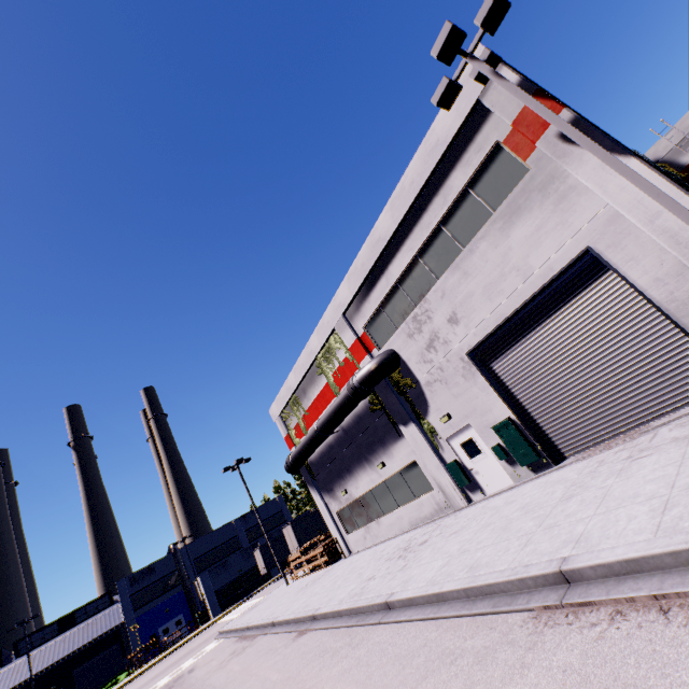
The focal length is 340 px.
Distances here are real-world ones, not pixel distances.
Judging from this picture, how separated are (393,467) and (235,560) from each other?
40170 mm

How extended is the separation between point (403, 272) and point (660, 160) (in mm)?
23201

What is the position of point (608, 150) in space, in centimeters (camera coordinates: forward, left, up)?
(841, -645, 474)

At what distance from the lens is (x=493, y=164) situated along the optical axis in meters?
10.8

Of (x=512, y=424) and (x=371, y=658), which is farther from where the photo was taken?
(x=512, y=424)

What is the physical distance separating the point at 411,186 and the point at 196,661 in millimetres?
27514

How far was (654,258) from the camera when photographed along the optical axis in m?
8.32

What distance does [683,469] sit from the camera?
5527 mm

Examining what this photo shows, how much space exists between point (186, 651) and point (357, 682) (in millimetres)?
31622

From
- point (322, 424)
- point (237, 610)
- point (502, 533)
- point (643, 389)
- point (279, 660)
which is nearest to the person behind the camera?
point (502, 533)

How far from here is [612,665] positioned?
337 cm

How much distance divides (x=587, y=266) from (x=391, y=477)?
12.6m

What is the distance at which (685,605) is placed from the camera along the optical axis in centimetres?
351

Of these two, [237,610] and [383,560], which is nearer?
[383,560]

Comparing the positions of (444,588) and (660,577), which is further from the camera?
(444,588)

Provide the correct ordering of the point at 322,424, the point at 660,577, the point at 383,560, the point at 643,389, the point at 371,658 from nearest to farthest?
the point at 660,577, the point at 371,658, the point at 643,389, the point at 383,560, the point at 322,424

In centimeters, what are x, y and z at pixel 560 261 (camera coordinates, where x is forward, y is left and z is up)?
(982, -615, 238)

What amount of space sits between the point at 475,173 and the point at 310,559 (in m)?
26.9

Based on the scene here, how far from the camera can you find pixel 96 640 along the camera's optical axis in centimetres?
4647

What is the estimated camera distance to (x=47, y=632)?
47156 millimetres

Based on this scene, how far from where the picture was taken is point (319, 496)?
22625 millimetres

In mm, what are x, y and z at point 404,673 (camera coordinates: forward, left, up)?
(5488, -952, -5240)

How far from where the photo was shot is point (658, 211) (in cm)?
796
